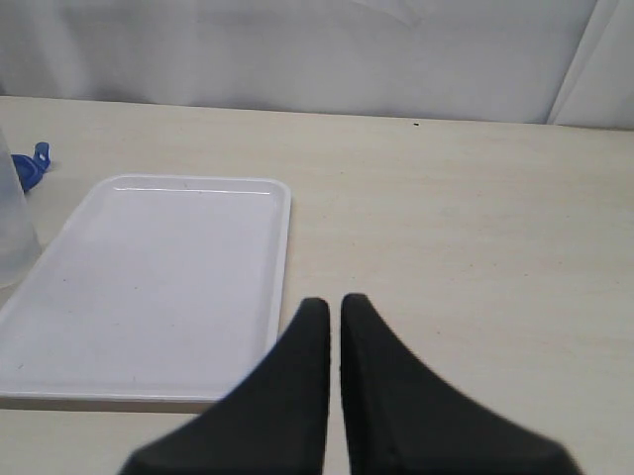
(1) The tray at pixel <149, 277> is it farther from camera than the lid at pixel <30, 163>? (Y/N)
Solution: N
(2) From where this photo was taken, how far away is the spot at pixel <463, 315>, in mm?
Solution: The camera is 382 mm from the spot at pixel <463, 315>.
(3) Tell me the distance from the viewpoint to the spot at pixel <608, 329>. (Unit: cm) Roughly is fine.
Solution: Around 37 cm.
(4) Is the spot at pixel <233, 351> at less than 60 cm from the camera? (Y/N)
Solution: Y
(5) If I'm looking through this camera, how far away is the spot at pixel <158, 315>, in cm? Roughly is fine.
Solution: The depth is 37 cm.
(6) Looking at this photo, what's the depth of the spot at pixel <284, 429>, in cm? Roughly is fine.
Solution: That's 6 cm.
